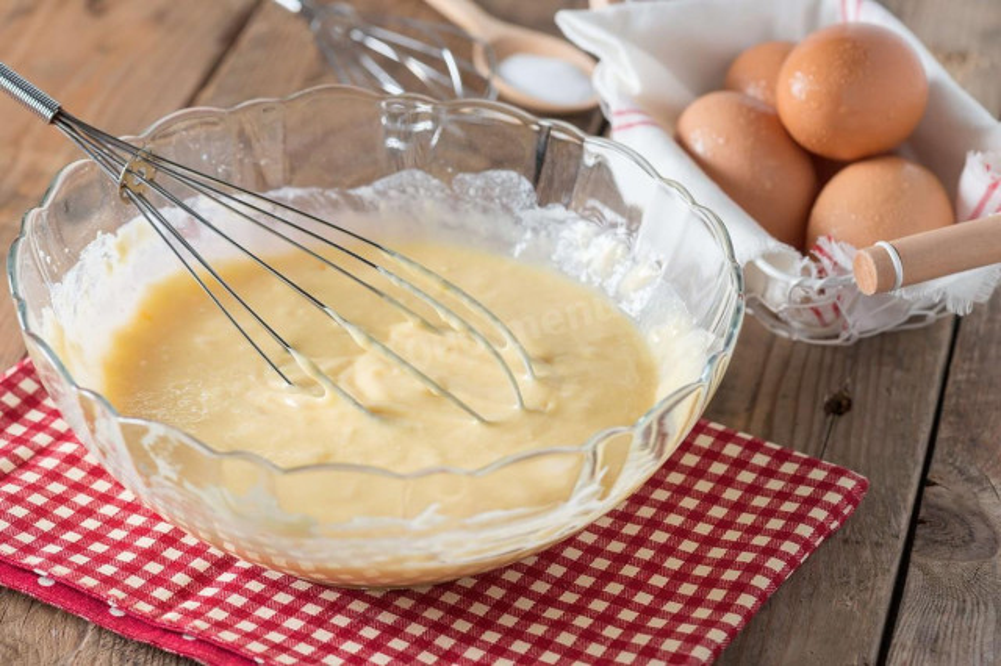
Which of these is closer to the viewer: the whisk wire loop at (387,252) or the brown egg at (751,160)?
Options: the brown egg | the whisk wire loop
the whisk wire loop
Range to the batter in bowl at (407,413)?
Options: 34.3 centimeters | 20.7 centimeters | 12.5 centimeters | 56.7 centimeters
56.7 centimeters
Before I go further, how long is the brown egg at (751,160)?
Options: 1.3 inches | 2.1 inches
2.1 inches
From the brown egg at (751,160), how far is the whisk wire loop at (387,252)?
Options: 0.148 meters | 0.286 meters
0.148 meters
